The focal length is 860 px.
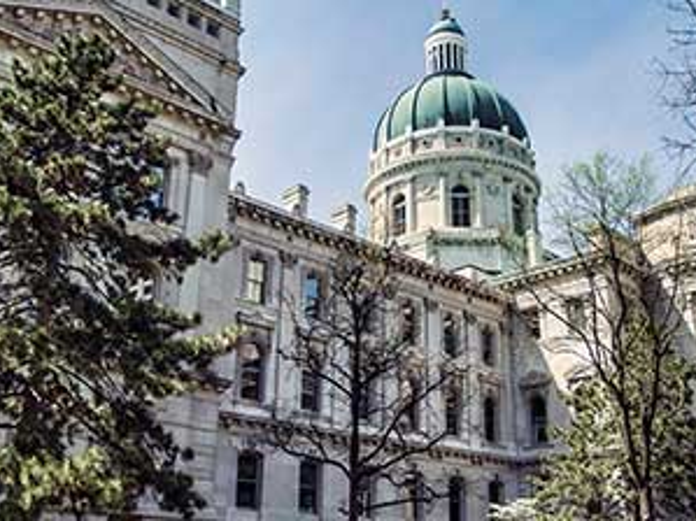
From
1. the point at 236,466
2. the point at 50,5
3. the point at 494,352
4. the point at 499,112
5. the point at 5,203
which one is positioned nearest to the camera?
the point at 5,203

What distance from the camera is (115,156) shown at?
48.1ft

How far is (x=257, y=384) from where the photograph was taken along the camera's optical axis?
92.1 feet

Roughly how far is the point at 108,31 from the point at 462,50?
3990cm

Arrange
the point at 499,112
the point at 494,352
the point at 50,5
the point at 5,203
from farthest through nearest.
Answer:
the point at 499,112 → the point at 494,352 → the point at 50,5 → the point at 5,203

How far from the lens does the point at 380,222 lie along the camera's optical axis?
49445 mm

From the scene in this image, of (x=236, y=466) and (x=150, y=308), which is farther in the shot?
(x=236, y=466)

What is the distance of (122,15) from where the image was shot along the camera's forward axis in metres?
23.1

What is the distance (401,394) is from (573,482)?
7303mm

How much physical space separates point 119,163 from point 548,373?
25.5m

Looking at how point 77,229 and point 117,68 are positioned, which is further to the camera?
point 117,68

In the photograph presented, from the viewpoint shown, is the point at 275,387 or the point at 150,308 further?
the point at 275,387

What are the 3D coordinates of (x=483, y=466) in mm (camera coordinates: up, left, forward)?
(-8043, -5274, 33552)

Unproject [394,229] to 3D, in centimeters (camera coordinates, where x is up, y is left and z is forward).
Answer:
(177, -262, 4832)

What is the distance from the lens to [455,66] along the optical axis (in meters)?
57.8

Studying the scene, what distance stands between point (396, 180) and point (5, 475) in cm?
3888

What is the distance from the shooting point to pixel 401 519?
2987 centimetres

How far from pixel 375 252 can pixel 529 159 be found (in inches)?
1234

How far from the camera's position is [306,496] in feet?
92.2

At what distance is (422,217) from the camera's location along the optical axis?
155 feet

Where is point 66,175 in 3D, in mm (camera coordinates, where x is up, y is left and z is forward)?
(1358, 4500, 13709)

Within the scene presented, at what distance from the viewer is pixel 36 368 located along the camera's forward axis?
12.2 m

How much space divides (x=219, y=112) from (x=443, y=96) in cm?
2875
